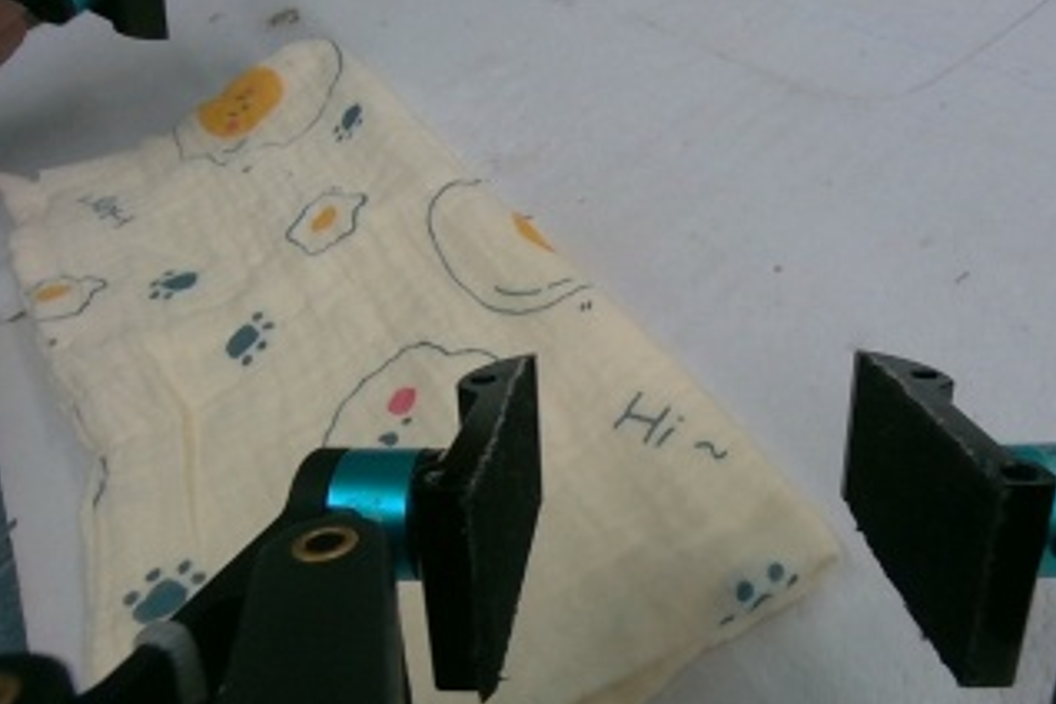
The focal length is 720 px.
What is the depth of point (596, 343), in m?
0.185
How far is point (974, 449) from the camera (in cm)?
7.4
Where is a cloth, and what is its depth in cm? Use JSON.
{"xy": [277, 267], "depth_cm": 23.6}
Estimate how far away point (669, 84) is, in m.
0.251
